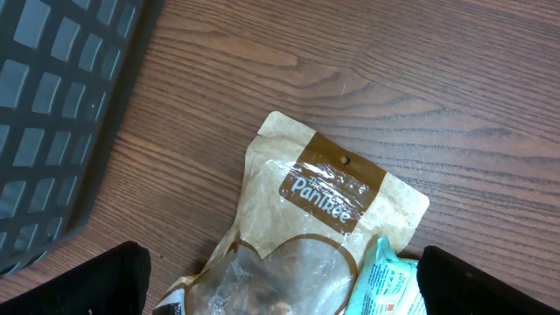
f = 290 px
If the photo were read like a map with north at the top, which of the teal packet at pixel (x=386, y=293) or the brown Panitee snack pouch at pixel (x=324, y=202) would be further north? the brown Panitee snack pouch
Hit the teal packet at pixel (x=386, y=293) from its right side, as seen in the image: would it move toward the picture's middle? yes
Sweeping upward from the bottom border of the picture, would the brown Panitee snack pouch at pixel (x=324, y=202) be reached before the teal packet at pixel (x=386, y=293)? no
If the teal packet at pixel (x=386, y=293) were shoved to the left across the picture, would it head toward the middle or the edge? the middle
